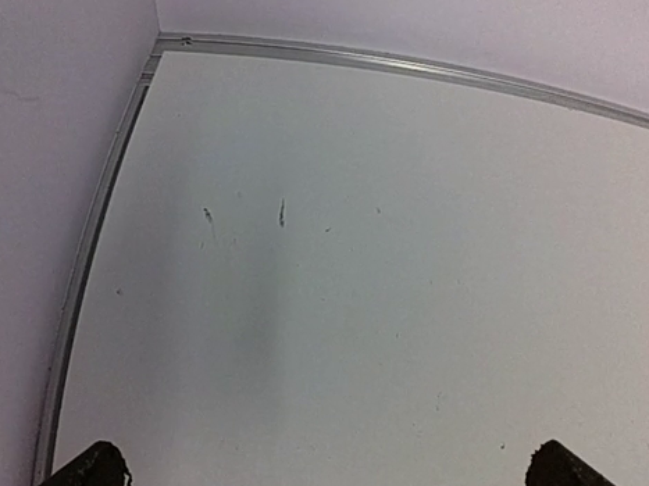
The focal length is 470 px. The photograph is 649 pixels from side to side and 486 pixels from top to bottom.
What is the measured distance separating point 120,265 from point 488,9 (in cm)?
45.6

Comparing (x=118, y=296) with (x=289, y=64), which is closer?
(x=118, y=296)

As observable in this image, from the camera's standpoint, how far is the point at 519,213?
0.425m

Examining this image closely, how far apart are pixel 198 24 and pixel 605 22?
0.480 metres

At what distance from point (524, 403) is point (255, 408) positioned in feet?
0.701

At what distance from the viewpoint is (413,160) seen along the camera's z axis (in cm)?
43.8

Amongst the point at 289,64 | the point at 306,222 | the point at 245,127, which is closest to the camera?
the point at 306,222

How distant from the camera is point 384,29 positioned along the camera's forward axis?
0.501m

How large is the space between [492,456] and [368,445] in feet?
0.325

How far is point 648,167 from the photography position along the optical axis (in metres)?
0.476

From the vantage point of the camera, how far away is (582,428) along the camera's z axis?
1.112 ft

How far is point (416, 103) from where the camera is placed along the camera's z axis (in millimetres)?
471

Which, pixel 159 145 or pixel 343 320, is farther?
pixel 159 145

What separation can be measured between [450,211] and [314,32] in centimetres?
26.6

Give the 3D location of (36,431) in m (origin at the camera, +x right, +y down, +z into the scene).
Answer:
(-0.225, 0.148, 0.304)

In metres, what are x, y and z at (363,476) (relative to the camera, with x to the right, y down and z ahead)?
(0.028, 0.169, 0.314)

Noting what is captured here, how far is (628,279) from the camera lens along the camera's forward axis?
406 mm

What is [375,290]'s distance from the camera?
1.242 ft

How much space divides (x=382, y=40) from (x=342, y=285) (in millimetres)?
308

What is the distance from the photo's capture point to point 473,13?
1.532ft

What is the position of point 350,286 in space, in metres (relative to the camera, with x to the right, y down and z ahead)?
(0.021, 0.035, 0.378)

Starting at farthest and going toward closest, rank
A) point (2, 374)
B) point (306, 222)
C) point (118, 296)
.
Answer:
point (306, 222), point (118, 296), point (2, 374)

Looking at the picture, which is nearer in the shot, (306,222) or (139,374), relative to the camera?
(139,374)
